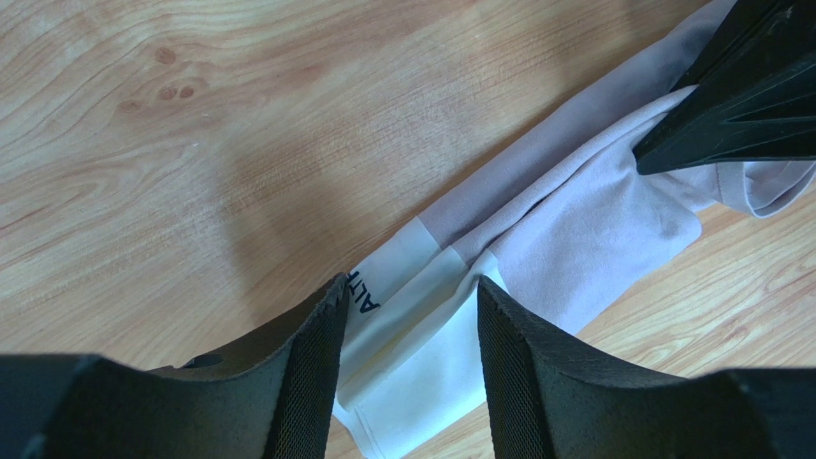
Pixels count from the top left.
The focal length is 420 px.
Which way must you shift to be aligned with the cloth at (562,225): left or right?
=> Hmm, right.
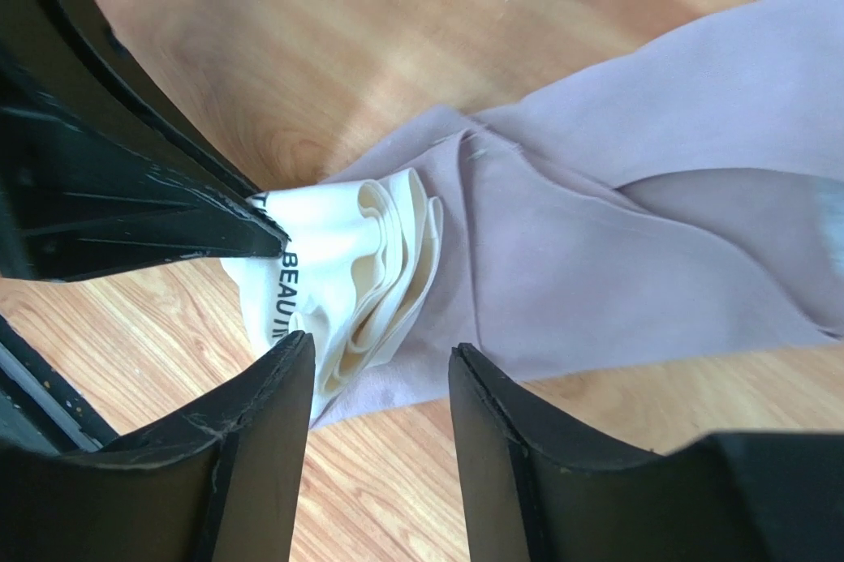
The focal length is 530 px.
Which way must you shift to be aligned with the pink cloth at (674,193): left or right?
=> Hmm, right.
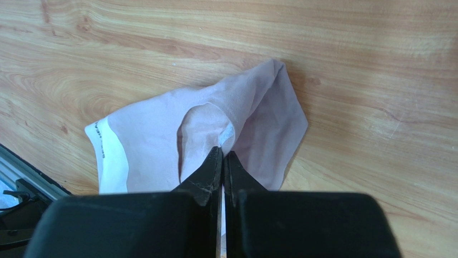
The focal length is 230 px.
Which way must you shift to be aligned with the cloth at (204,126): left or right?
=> Hmm, left.
